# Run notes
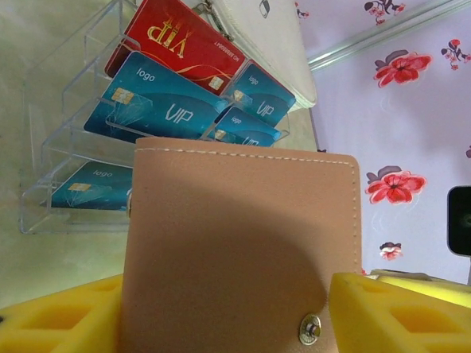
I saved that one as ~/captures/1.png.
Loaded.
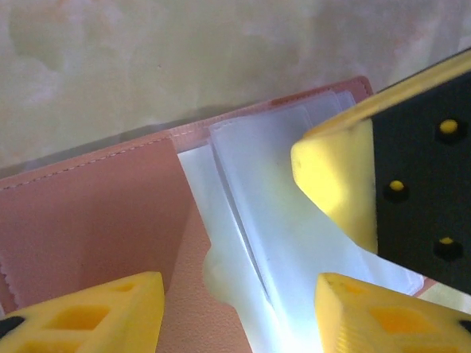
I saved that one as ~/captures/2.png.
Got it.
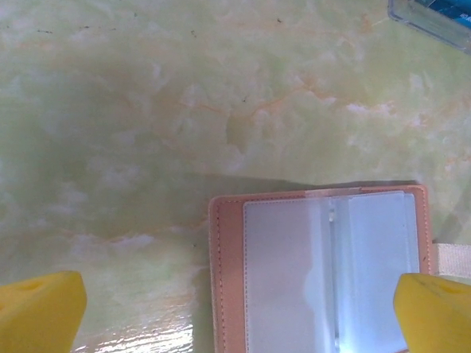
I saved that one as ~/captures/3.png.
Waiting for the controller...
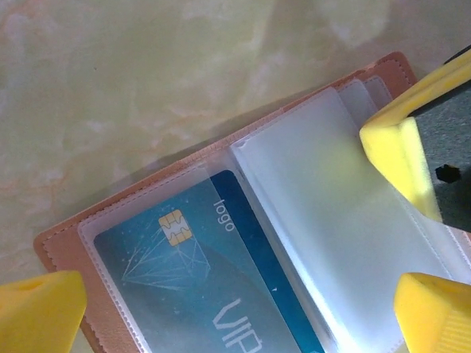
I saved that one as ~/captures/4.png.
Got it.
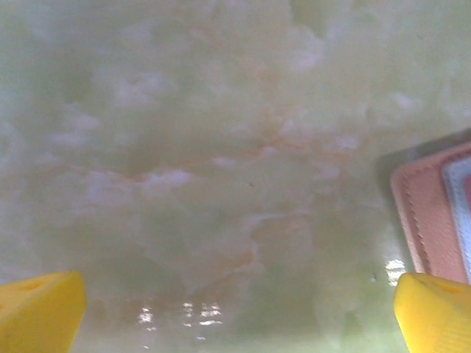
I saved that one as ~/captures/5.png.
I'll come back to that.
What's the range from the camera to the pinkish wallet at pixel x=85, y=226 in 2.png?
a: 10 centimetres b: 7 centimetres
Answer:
a: 10 centimetres
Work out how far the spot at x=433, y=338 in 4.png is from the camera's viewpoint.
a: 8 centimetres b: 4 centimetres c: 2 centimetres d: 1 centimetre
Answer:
a: 8 centimetres
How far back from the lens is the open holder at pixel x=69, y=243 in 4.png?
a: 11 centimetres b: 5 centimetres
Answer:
a: 11 centimetres
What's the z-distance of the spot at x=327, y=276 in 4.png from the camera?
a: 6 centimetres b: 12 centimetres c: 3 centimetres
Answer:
b: 12 centimetres
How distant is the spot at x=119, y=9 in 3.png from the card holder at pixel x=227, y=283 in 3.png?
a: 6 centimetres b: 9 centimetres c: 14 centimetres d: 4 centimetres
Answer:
c: 14 centimetres
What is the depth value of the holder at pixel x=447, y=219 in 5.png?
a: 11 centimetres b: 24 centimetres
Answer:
a: 11 centimetres
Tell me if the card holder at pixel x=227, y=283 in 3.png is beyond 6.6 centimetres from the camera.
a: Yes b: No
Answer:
a: Yes
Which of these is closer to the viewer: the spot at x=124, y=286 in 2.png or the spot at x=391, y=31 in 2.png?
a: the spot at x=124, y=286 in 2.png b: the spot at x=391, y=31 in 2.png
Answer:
a: the spot at x=124, y=286 in 2.png
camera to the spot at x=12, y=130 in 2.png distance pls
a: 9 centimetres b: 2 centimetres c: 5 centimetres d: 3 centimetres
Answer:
a: 9 centimetres
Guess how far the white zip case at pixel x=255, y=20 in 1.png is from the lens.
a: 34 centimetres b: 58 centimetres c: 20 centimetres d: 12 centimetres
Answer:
a: 34 centimetres
